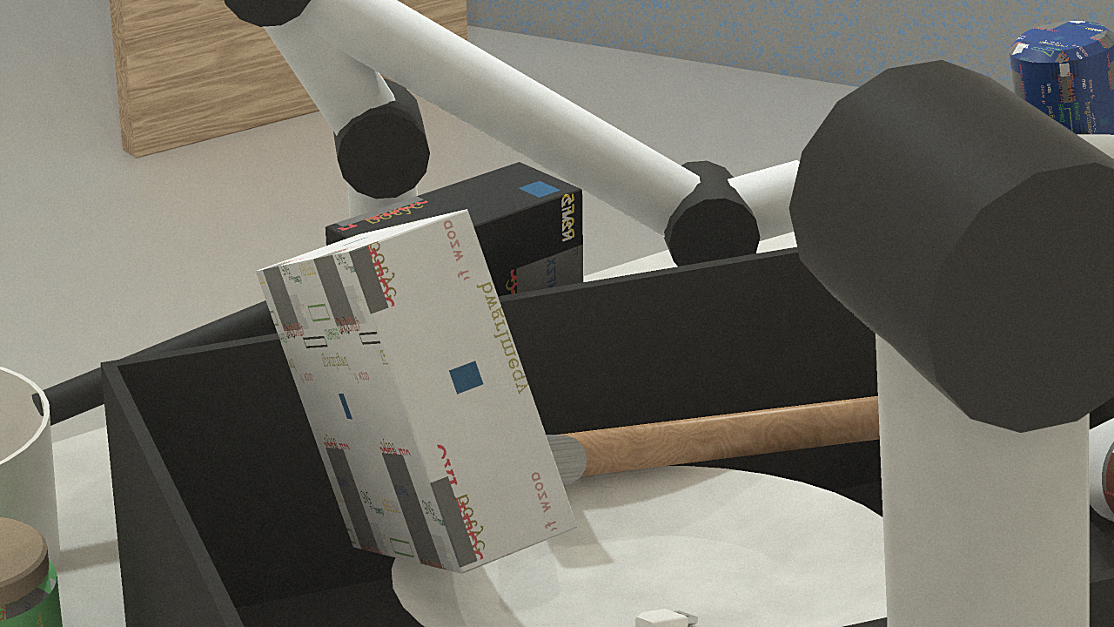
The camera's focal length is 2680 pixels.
Q: Depth reading at the box seen at [418, 395] in m?
A: Somewhere near 1.2 metres.
Q: 1 metre — is pixel [36, 454] closer than that to the camera?
A: nope
Q: Is the plug seen at [665, 619] in excess of 2 metres from the lens?
A: nope
